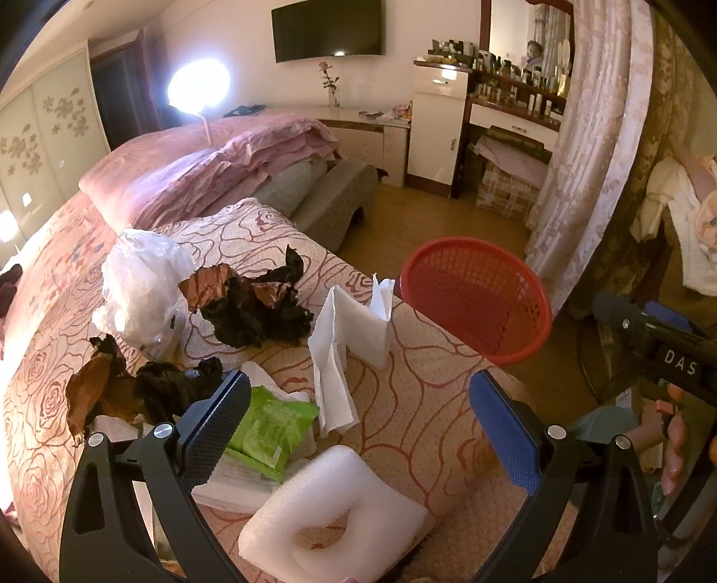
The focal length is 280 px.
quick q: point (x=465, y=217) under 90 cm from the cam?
No.
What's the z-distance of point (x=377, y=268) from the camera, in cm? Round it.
Somewhere near 113 cm.
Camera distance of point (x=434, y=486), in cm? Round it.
Roughly 15 cm.
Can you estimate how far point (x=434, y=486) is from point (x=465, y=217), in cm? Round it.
Estimated: 146 cm.
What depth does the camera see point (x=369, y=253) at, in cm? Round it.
Estimated at 119 cm.
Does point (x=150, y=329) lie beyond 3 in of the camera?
Yes.
